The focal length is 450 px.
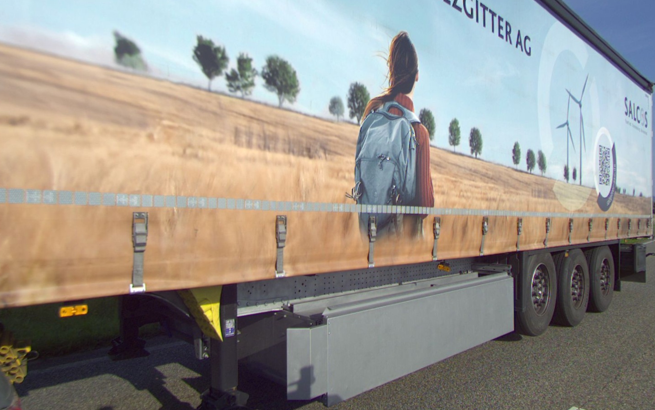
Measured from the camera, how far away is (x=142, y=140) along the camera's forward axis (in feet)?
7.47

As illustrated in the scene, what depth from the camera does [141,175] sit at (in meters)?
2.25

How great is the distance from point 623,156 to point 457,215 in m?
4.84

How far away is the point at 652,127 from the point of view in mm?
9020

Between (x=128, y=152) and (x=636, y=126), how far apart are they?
885 centimetres

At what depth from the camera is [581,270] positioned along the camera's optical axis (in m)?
6.26

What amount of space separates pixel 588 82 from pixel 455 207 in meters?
3.87

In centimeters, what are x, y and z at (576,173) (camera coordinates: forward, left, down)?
(583, -312, -38)

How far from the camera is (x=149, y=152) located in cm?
220

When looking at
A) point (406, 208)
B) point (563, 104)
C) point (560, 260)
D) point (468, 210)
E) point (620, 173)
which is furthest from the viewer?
point (620, 173)

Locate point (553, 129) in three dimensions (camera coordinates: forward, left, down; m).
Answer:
(5.36, -2.61, -0.84)

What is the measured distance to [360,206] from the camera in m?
3.34

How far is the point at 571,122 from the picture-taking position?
18.9ft

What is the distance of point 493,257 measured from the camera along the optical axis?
16.5 ft

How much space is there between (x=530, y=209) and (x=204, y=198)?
380cm

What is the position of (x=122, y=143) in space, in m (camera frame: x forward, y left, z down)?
(2.28, 1.06, -0.30)

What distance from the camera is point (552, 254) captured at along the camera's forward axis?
5379 millimetres

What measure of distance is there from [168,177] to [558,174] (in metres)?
4.65

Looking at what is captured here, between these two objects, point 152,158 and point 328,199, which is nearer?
point 152,158

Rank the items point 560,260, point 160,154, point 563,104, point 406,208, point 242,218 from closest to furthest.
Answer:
1. point 160,154
2. point 242,218
3. point 406,208
4. point 563,104
5. point 560,260

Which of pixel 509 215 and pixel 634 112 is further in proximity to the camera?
pixel 634 112

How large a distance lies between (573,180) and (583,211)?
651mm
